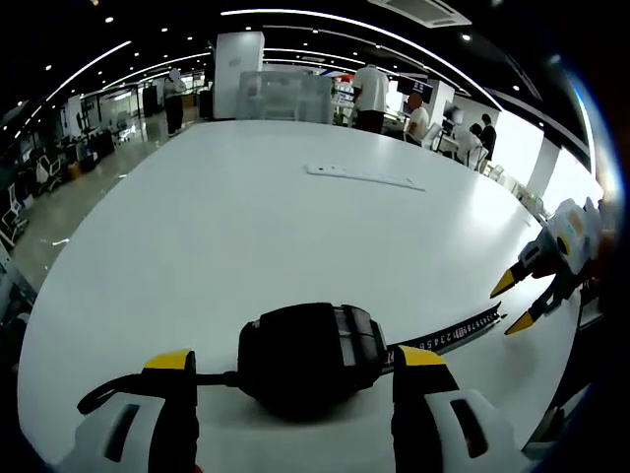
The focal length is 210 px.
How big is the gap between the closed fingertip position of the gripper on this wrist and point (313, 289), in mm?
83

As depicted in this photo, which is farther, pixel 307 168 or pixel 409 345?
pixel 307 168

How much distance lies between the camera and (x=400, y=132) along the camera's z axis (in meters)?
2.613

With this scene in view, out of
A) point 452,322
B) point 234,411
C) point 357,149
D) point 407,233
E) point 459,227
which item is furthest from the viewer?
point 357,149

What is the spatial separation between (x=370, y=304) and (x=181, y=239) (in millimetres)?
220

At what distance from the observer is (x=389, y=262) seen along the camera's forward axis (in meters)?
0.233

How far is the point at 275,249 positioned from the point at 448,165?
35.69 inches

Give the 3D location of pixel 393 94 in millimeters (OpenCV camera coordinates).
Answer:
(1644, -2830, 2793)

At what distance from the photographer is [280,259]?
21.6cm

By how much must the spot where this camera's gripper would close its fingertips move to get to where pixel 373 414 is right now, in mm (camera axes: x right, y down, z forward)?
(50, 68, 0)

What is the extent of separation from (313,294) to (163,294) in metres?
0.146

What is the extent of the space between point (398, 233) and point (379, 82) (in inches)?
99.39

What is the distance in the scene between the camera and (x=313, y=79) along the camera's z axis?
777 mm

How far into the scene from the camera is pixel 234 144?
18.31 inches

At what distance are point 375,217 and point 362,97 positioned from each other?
98.57 inches

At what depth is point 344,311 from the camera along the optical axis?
0.092 meters

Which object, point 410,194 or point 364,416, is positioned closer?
point 364,416

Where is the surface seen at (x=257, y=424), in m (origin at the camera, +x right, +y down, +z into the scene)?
(-0.032, 0.122, 0.105)

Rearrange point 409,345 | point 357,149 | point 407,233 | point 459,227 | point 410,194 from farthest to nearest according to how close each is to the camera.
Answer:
point 357,149
point 410,194
point 459,227
point 407,233
point 409,345

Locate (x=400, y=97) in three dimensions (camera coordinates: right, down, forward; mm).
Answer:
(1784, -2797, 2801)

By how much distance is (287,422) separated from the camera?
10.9cm

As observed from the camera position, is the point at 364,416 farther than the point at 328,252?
No

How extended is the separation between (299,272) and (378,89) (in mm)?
2624

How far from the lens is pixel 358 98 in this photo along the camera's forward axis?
2003 millimetres

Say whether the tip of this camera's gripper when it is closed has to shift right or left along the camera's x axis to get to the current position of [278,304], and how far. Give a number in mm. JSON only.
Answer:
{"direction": "left", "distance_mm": 26}

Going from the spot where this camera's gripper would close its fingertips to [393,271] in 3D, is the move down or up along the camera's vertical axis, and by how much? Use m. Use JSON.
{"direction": "up", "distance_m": 0.033}

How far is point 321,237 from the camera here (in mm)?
249
